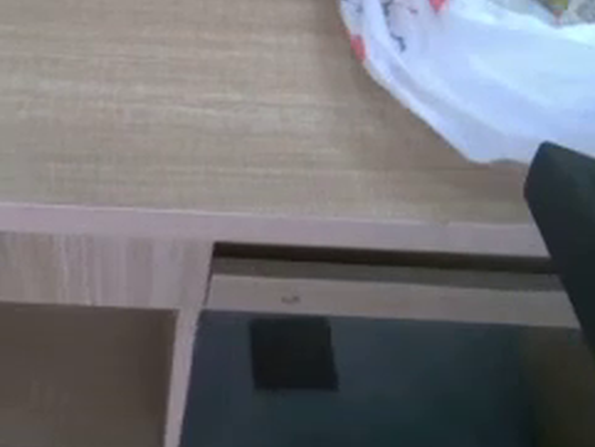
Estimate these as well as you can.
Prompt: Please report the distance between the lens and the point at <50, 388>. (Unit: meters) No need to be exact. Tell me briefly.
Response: From where the picture was taken, the point at <50, 388> is about 0.90 meters away.

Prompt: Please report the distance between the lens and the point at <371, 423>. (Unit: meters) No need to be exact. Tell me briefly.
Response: From where the picture was taken, the point at <371, 423> is about 1.08 meters away.

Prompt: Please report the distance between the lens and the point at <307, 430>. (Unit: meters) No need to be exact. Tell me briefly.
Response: From where the picture was taken, the point at <307, 430> is about 1.06 meters away.

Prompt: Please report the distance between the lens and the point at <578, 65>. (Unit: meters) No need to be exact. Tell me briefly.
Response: From where the picture was taken, the point at <578, 65> is about 0.38 meters away.

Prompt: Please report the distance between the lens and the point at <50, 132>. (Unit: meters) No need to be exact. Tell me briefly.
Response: From where the picture was taken, the point at <50, 132> is about 0.41 meters away.

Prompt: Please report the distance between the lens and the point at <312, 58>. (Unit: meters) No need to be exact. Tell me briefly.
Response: From where the picture was taken, the point at <312, 58> is about 0.47 meters away.

